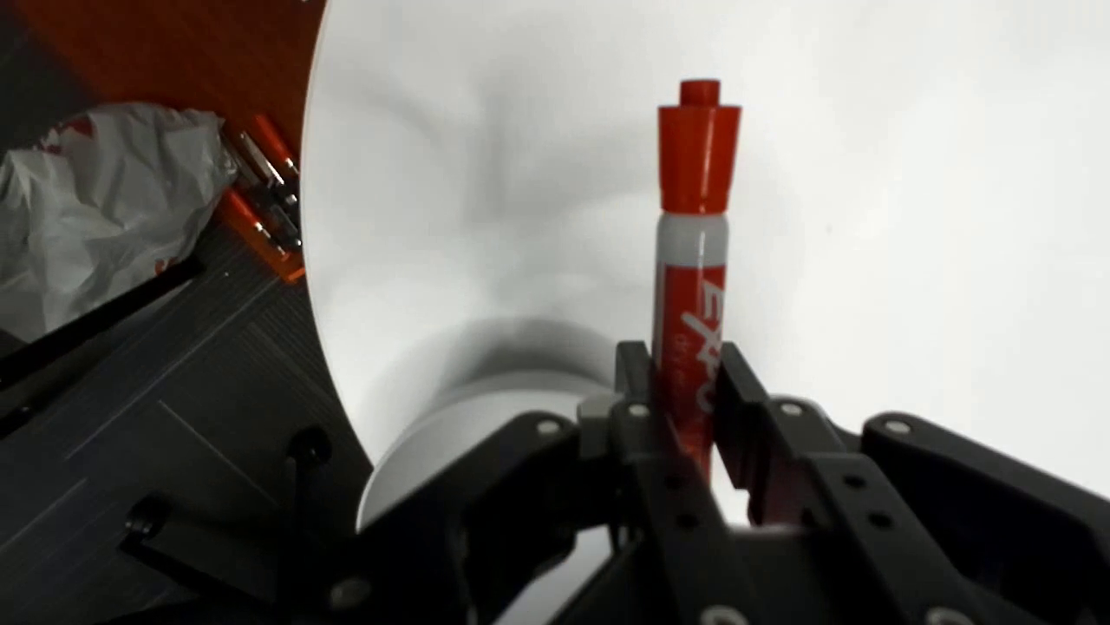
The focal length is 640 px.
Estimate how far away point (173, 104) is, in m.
0.97
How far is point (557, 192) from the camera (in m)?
0.31
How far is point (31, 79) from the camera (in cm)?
96.1
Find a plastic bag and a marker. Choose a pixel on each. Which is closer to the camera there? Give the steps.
Plastic bag: pixel (109, 194), depth ≈ 80.0 cm
Marker: pixel (699, 124), depth ≈ 13.1 cm
Compare the depths: 13.1 < 80.0
Closer: marker
